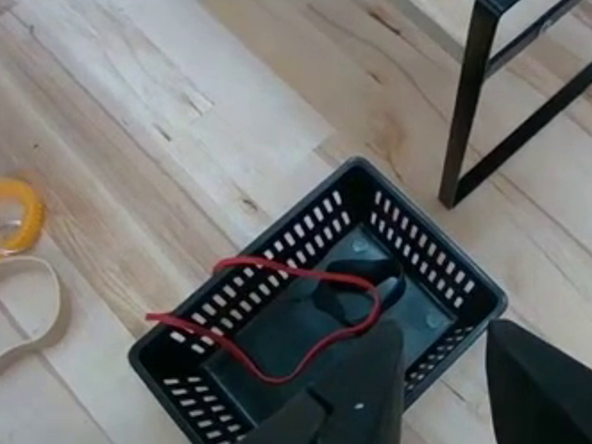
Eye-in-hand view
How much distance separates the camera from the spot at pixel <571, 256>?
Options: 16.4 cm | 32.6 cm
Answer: 32.6 cm
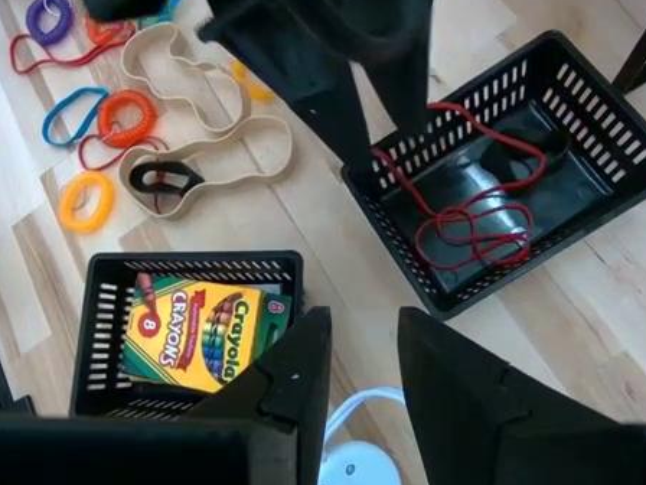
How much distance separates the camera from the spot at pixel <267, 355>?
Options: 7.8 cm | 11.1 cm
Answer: 7.8 cm
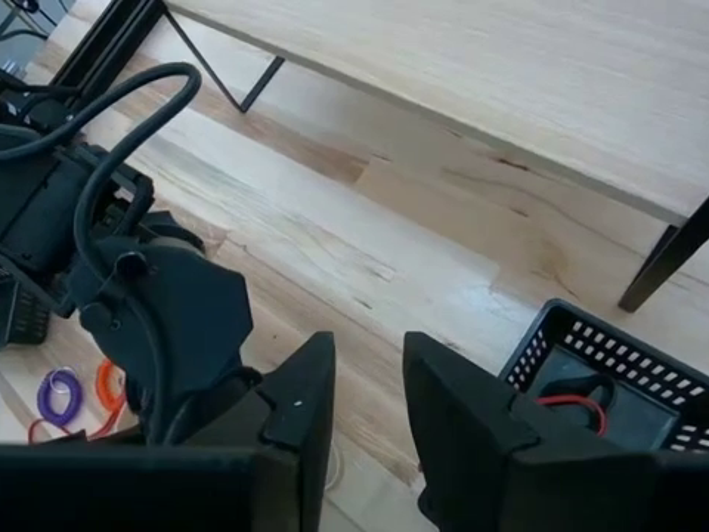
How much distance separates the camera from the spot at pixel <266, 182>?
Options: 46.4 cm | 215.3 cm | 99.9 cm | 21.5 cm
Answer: 46.4 cm
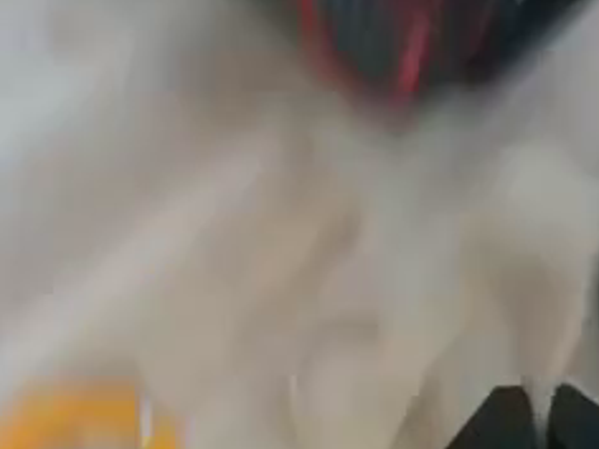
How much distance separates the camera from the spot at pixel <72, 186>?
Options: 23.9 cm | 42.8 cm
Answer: 23.9 cm
